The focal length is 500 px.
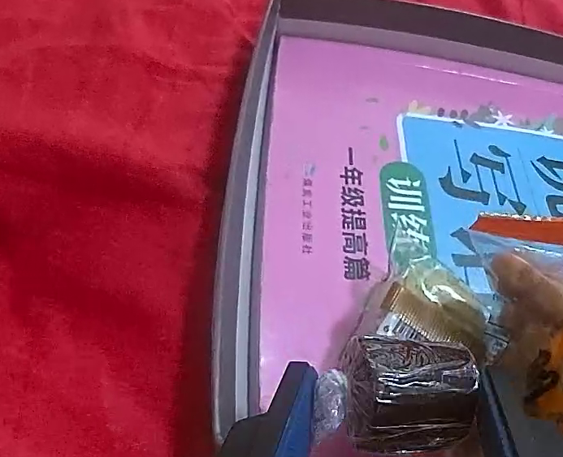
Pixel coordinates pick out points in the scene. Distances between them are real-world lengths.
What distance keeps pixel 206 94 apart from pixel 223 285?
105 mm

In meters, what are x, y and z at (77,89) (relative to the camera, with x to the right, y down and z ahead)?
(-0.089, -0.058, 0.196)

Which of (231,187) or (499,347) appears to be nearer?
(499,347)

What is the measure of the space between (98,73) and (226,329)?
0.135m

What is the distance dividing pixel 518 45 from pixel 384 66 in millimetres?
78

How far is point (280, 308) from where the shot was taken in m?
0.162

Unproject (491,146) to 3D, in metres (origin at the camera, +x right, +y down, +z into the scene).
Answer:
(0.095, -0.039, 0.214)

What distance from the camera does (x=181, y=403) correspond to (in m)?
0.146

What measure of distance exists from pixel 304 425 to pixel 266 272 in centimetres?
7.4

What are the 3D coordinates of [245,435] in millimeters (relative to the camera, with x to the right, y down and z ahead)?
(-8, 39, 91)

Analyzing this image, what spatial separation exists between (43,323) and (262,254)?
0.082 m

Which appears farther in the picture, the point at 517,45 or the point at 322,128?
the point at 517,45

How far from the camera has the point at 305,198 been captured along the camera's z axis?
18.9 centimetres

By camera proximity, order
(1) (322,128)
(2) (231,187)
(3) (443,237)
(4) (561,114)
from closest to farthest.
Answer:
(2) (231,187) → (3) (443,237) → (1) (322,128) → (4) (561,114)

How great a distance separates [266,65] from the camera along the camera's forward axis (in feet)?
0.693

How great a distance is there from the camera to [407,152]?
20.8 centimetres

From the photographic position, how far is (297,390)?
105 millimetres

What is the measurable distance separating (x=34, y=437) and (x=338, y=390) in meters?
0.097

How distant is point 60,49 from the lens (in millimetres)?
209

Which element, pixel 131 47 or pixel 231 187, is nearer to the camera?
pixel 231 187

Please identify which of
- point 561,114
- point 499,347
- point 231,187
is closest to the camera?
point 499,347

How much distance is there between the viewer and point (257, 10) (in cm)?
25.1

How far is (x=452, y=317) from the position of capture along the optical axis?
126mm
